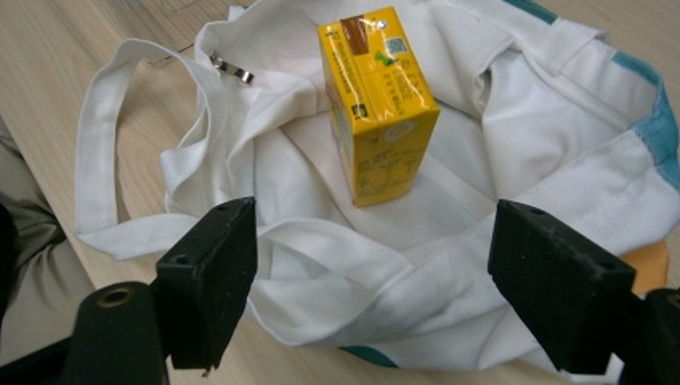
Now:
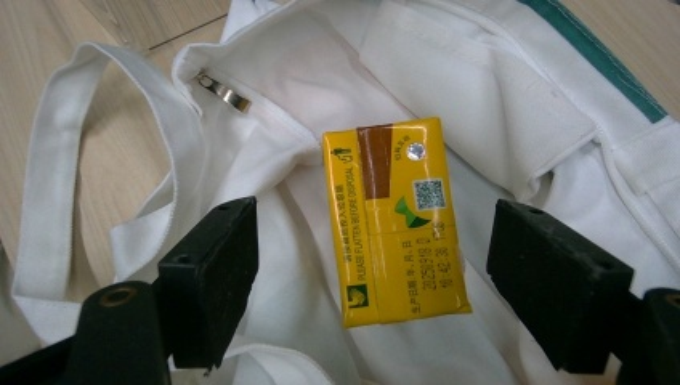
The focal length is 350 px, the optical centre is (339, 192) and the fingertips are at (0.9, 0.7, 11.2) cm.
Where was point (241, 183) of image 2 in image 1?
[255, 121]
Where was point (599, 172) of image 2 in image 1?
[525, 69]
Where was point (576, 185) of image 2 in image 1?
[511, 80]
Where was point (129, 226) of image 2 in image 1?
[174, 151]
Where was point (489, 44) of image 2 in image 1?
[427, 5]
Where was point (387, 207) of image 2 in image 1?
[369, 58]
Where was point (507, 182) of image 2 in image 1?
[463, 98]
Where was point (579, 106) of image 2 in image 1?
[497, 25]
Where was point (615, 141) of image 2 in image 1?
[530, 45]
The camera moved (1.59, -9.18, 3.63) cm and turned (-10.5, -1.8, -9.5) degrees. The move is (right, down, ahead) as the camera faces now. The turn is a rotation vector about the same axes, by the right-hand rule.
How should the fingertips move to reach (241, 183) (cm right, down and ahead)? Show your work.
In image 1: (255, 121)
Lens distortion: small
With the camera's turn undone = (255, 121) rotated by (10.5, 1.8, 9.5) degrees = (281, 39)
Parallax in y = 39 − 183 = -144 px
Pixels from centre = 39 − 192 = -153 px
Depth = (focal length × move down − pixels from centre × move ahead) ÷ parallax = (350 × (-9.18) − (-153) × 3.63) ÷ (-144) = (-3213 − (-555.39)) ÷ (-144) = -2657.61 ÷ (-144) = 18.5 cm
Right of the camera = (x − centre x) × depth ÷ focal length = (241 − 339) × 18.5 ÷ 350 = -5.2 cm
Down from the camera = (y − centre y) × depth ÷ focal length = (183 − 192) × 18.5 ÷ 350 = -0.5 cm
Offset = (right, down, depth) − fingertips = (-5.2, -0.5, 18.5) − (0.9, 0.7, 11.2) = (-6.1, -1.2, 7.3) cm
Would the fingertips close on that exact spot? no
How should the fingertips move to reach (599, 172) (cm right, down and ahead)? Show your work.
In image 1: (525, 69)
Lens distortion: small
With the camera's turn undone = (525, 69) rotated by (10.5, 1.8, 9.5) degrees = (580, 26)
Parallax in y = 26 − 172 = -146 px
Pixels from centre = 26 − 192 = -166 px
Depth = (focal length × move down − pixels from centre × move ahead) ÷ parallax = (350 × (-9.18) − (-166) × 3.63) ÷ (-146) = (-3213 − (-602.58)) ÷ (-146) = -2610.42 ÷ (-146) = 17.9 cm
Right of the camera = (x − centre x) × depth ÷ focal length = (599 − 339) × 17.9 ÷ 350 = 13.3 cm
Down from the camera = (y − centre y) × depth ÷ focal length = (172 − 192) × 17.9 ÷ 350 = -1.0 cm
Offset = (right, down, depth) − fingertips = (13.3, -1.0, 17.9) − (0.9, 0.7, 11.2) = (12.4, -1.7, 6.7) cm
Would the fingertips close on that exact spot? no
